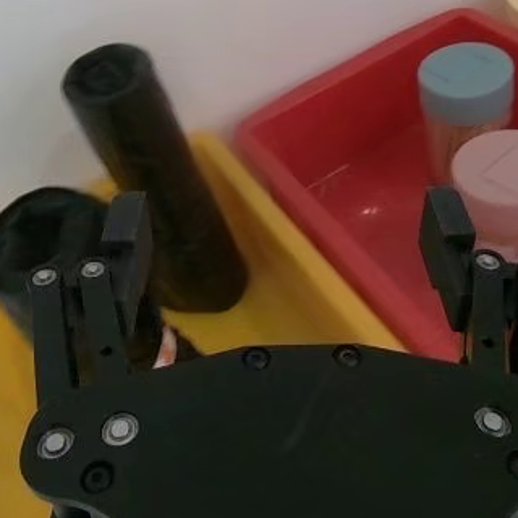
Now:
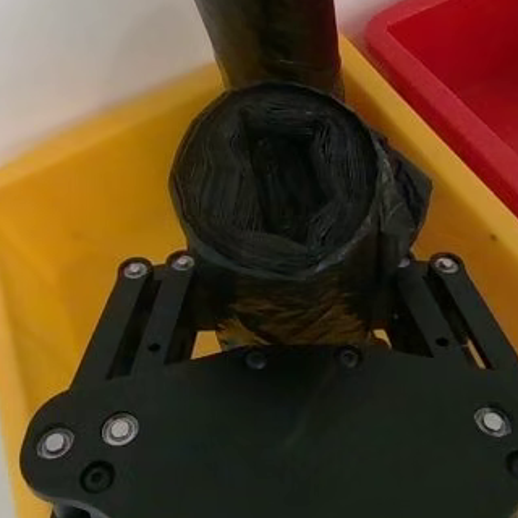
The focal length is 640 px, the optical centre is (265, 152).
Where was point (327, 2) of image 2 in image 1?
[166, 118]
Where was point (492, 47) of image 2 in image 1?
[346, 137]
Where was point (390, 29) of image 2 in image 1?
[252, 132]
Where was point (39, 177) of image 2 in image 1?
out of view
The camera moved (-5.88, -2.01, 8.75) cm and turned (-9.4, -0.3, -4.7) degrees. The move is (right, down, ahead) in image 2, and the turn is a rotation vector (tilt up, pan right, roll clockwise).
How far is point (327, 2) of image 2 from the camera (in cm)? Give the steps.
In image 1: (166, 118)
Lens distortion: small
With the camera's turn undone = (166, 118) rotated by (9.4, 0.3, 4.7) degrees = (175, 3)
Shift in x = 175 - 327 = -152 px
Pixels from centre = 175 - 265 = -90 px
Depth = (focal length · move right - pixels from centre · move ahead) / shift = (640 · (-5.88) - (-90) · 8.75) / (-152) = (-3763.2 - (-787.5)) / (-152) = -2975.7 / (-152) = 19.6 cm
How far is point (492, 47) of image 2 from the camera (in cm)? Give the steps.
In image 1: (346, 137)
Lens distortion: small
With the camera's turn undone = (346, 137) rotated by (9.4, 0.3, 4.7) degrees = (356, 38)
Shift in x = 356 - 492 = -136 px
Pixels from centre = 356 - 265 = 91 px
Depth = (focal length · move right - pixels from centre · move ahead) / shift = (640 · (-5.88) - 91 · 8.75) / (-136) = (-3763.2 - 796.25) / (-136) = -4559.45 / (-136) = 33.5 cm
